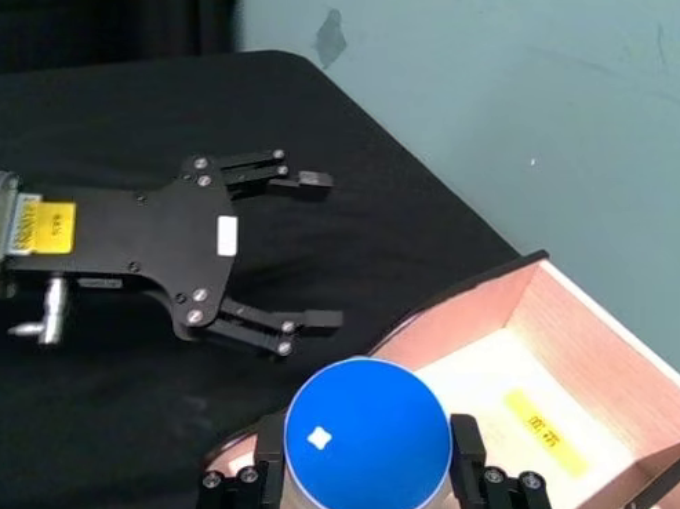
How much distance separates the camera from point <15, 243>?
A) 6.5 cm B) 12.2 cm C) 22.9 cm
C)
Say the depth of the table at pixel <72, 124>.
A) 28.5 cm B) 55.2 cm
B)
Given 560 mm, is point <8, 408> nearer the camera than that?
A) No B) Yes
B)
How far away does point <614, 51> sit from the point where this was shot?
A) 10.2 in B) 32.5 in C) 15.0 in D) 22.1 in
C)
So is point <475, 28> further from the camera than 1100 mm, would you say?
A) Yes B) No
B)
